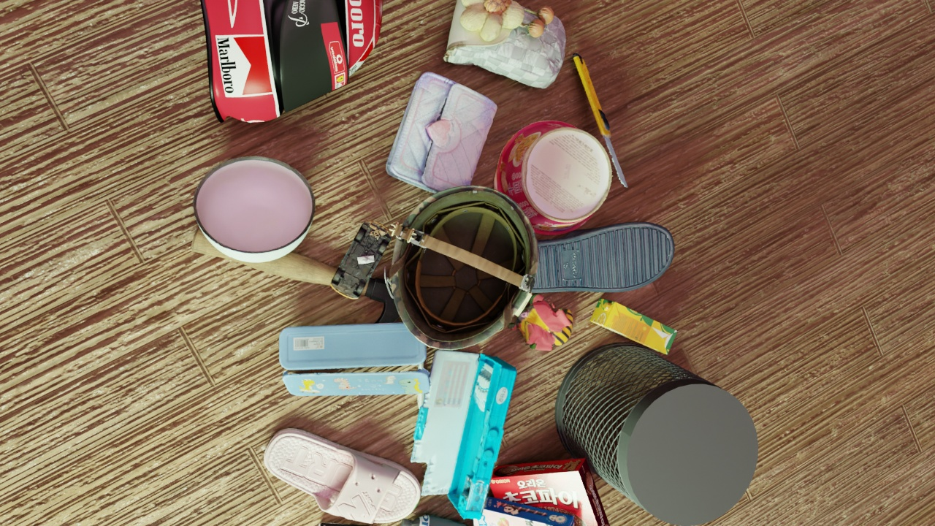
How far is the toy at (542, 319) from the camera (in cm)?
103.2
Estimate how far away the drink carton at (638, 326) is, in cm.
105.1
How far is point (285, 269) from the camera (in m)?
0.938
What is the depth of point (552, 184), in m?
0.964
